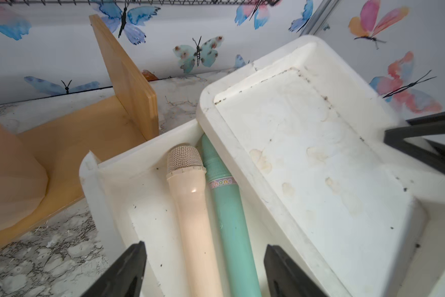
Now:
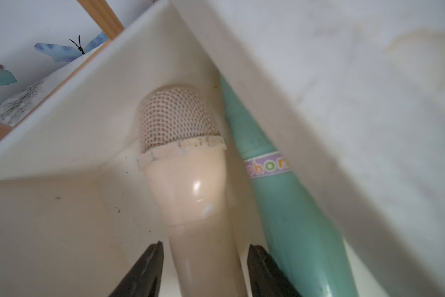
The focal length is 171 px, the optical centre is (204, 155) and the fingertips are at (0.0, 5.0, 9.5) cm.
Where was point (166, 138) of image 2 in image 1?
[187, 164]
